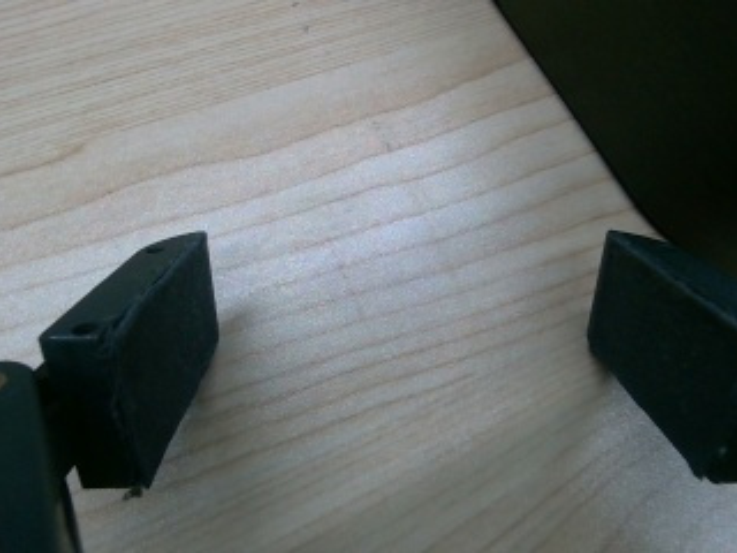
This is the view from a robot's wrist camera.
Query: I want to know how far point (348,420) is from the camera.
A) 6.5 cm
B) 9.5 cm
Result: B
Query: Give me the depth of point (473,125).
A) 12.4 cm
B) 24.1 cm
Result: A
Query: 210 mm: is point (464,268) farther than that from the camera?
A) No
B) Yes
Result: A
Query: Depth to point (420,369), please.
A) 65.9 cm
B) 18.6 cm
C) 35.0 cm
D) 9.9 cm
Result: D
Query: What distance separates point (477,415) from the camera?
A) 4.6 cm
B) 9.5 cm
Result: B
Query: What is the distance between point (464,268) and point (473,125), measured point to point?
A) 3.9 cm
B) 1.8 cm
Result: A
